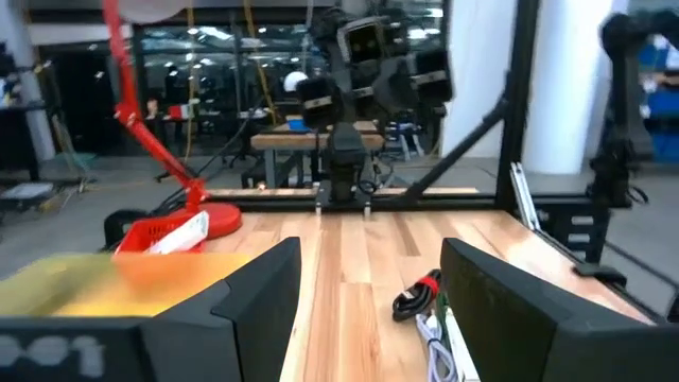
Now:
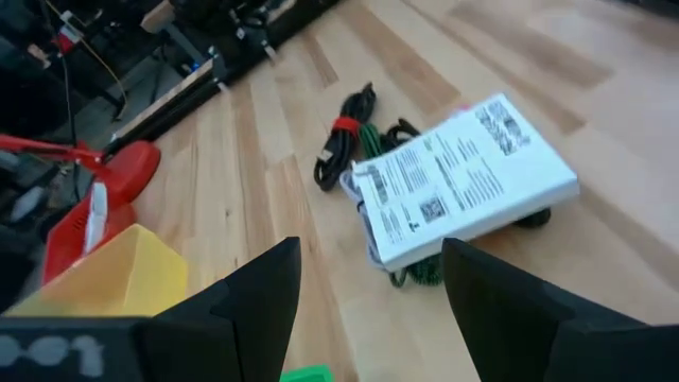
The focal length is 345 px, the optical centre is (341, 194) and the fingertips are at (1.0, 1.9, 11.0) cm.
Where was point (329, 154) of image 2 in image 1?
[410, 296]
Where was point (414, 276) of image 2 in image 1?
out of view
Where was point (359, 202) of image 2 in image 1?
[432, 338]
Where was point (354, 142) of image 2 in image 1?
[432, 299]
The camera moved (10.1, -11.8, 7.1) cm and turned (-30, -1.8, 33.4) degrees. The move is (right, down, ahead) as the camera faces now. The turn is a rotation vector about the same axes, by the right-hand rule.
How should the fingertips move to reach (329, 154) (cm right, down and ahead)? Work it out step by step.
Match in image 1: (410, 296)
Lens distortion: small
With the camera's turn undone = (410, 296) rotated by (30, 1.8, -33.4) degrees = (415, 61)
Shift in y = 61 - 154 = -93 px
Pixels from centre = 61 - 194 = -133 px
Depth = (focal length · move down - pixels from centre · move ahead) / shift = (345 · (-11.8) - (-133) · 7.1) / (-93) = (-4071 - (-944.3)) / (-93) = -3126.7 / (-93) = 33.6 cm
Right of the camera = (x - centre x) · depth / focal length = (329 - 341) · 33.6 / 345 = -1.2 cm
Down from the camera = (y - centre y) · depth / focal length = (154 - 194) · 33.6 / 345 = -3.9 cm
From the fingertips = (right, down, depth) - fingertips = (-1.2, -3.9, 33.6) - (1.0, 1.9, 11.0) = (-2.2, -5.8, 22.6) cm
Between the fingers? no
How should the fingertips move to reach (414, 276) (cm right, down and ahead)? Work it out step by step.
Match in image 1: out of view, so can't triangulate
Depth ≈ 23.7 cm
Right of the camera = (x - centre x) · depth / focal length = (414 - 341) · 23.7 / 345 = 5.0 cm
Down from the camera = (y - centre y) · depth / focal length = (276 - 194) · 23.7 / 345 = 5.6 cm
From the fingertips = (right, down, depth) - fingertips = (5.0, 5.6, 23.7) - (1.0, 1.9, 11.0) = (4.0, 3.7, 12.7) cm
Between the fingers? no
